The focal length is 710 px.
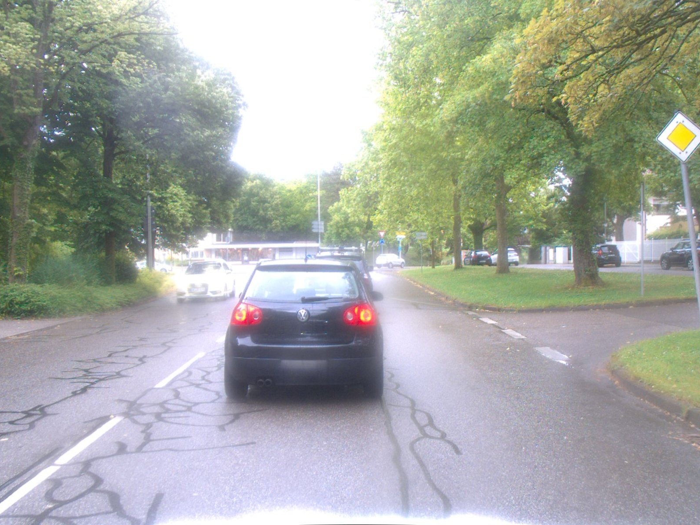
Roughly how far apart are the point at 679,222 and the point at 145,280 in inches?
1712

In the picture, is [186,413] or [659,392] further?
[659,392]

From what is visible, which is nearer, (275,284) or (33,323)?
(275,284)

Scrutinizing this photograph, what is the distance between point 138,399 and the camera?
25.2 ft

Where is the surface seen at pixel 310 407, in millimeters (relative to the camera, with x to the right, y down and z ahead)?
(-395, 1380, 7083)

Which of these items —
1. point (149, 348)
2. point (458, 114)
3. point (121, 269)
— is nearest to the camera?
point (149, 348)

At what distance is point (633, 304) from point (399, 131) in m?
19.3

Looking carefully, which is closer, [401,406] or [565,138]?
[401,406]

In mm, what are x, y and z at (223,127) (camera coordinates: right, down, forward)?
(-5185, -5263, 28907)

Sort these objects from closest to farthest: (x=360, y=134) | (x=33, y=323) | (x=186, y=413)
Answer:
(x=186, y=413), (x=33, y=323), (x=360, y=134)

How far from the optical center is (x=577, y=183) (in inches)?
902

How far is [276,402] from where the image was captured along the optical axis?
7.43m

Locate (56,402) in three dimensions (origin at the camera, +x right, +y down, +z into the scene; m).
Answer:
(-3.18, 1.45, 7.69)

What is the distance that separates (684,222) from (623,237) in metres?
4.79

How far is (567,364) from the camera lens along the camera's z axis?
400 inches

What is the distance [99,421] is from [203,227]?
166ft

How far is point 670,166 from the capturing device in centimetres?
1852

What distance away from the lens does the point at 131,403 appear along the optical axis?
24.7ft

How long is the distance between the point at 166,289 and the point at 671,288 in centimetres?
2360

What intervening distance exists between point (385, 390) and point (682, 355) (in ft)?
15.0

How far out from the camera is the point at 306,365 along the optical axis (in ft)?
23.1

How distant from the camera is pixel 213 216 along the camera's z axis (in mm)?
61073

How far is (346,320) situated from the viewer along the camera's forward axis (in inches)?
283
